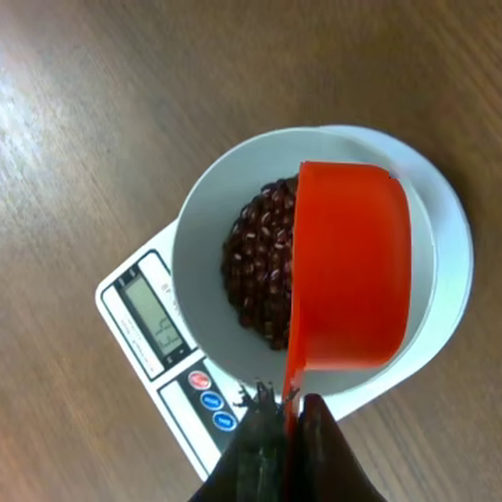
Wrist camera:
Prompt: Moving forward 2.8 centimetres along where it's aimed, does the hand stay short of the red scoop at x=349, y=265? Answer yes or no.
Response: No.

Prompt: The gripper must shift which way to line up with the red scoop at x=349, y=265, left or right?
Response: Right.

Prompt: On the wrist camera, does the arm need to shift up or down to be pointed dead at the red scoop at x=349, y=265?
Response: Up.

